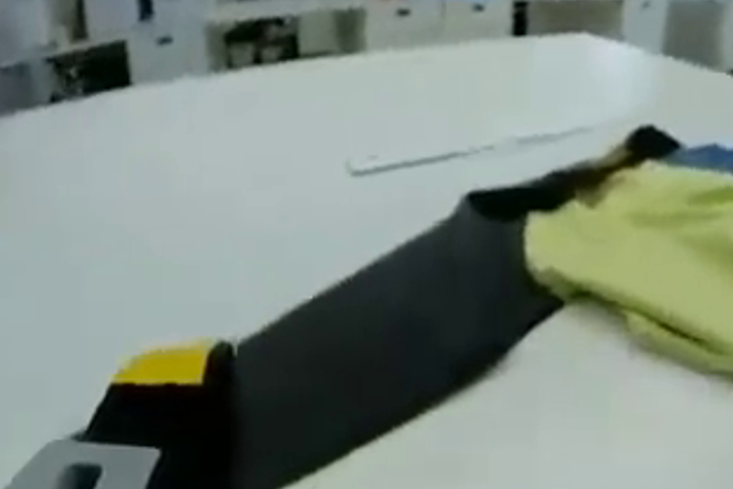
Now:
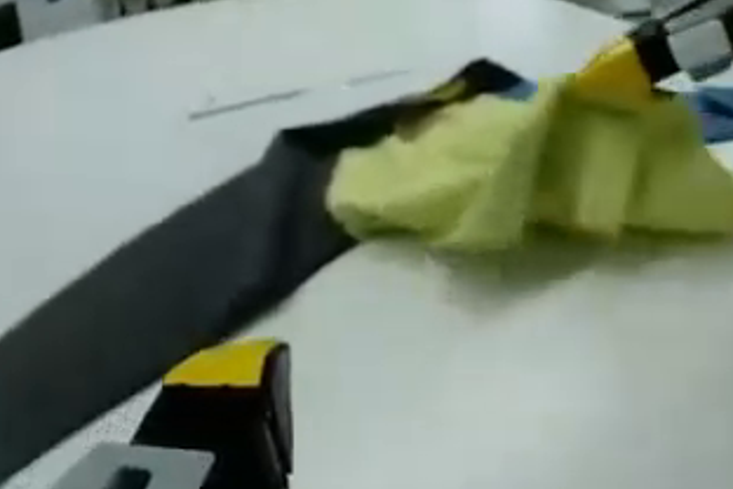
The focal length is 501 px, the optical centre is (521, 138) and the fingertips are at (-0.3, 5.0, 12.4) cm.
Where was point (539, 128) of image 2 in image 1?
[717, 196]
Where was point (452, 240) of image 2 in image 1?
[647, 304]
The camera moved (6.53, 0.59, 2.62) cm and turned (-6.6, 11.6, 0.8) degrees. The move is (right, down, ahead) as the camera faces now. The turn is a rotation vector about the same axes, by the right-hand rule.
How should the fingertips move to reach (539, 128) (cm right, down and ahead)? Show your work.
Match in image 1: (717, 196)
Lens distortion: too large to triangulate
Depth ≈ 28.6 cm
Right of the camera = (x − centre x) × depth / focal length = (539 − 521) × 28.6 / 501 = 1.0 cm
Down from the camera = (y − centre y) × depth / focal length = (128 − 138) × 28.6 / 501 = -0.6 cm
Offset = (right, down, depth) − fingertips = (1.0, -0.6, 28.6) − (-0.3, 5.0, 12.4) = (1.3, -5.6, 16.2) cm
If I closed now, would that point be between the fingertips? no
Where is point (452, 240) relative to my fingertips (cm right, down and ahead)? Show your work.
Match in image 1: (647, 304)
Lens distortion: too large to triangulate
Depth ≈ 27.9 cm
Right of the camera ≈ -4.0 cm
Down from the camera ≈ 5.8 cm
Offset = (right, down, depth) − fingertips = (-4.0, 5.8, 27.9) − (-0.3, 5.0, 12.4) = (-3.7, 0.8, 15.5) cm
If I closed now, would that point be between the fingertips? no
